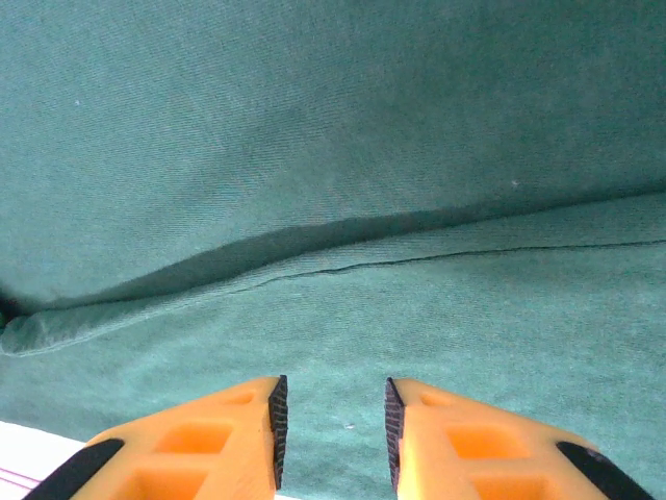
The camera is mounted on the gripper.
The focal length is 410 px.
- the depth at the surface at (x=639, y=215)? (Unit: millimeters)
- 82 millimeters.
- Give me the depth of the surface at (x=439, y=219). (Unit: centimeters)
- 10.4 centimeters.
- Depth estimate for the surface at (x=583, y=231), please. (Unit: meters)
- 0.087 meters.
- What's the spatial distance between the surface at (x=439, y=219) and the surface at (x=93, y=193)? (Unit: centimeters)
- 12.9 centimeters.
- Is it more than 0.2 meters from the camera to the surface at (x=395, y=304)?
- No.
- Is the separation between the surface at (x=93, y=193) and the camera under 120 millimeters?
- No.
